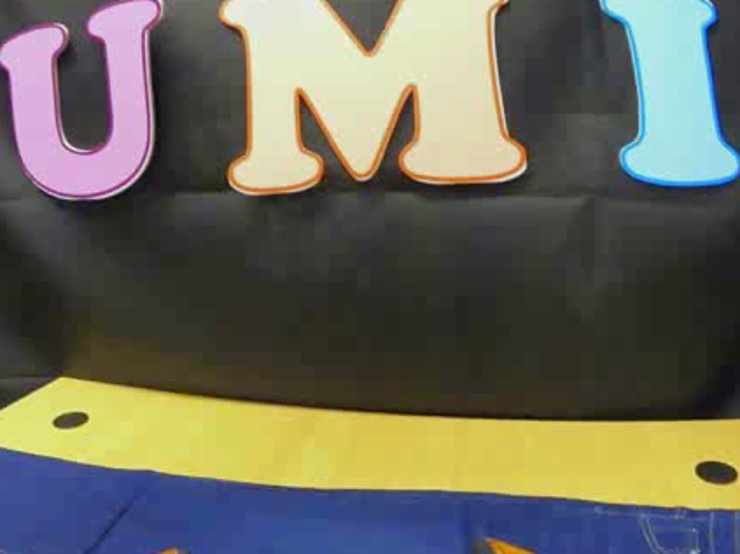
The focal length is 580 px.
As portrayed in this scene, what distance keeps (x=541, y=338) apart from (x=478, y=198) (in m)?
0.22

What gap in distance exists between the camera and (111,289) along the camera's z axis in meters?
0.77

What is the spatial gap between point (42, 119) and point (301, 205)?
431 millimetres

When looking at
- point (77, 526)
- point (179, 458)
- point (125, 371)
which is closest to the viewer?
point (77, 526)

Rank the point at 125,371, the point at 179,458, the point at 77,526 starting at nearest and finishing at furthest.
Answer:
the point at 77,526 → the point at 179,458 → the point at 125,371

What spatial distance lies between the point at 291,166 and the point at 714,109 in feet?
1.87

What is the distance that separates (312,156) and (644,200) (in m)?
0.43

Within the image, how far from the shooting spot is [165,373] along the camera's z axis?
2.617 feet

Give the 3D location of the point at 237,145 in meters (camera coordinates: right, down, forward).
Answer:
(-0.171, -0.197, 0.707)

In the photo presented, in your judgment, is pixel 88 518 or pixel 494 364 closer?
pixel 88 518

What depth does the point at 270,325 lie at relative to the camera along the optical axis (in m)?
0.76

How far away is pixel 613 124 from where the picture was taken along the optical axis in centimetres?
64.2

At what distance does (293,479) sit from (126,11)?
737 mm

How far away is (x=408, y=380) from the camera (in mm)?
751

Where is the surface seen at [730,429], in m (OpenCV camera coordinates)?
(0.499, 0.225, 0.633)

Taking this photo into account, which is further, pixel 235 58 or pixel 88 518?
pixel 235 58

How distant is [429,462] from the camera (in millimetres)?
628

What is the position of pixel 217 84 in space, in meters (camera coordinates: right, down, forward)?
(-0.197, -0.293, 0.691)

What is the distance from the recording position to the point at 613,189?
658mm

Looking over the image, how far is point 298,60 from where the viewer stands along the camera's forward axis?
66.5cm

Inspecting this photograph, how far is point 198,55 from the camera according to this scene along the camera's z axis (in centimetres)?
68.4

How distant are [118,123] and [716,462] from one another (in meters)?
0.93
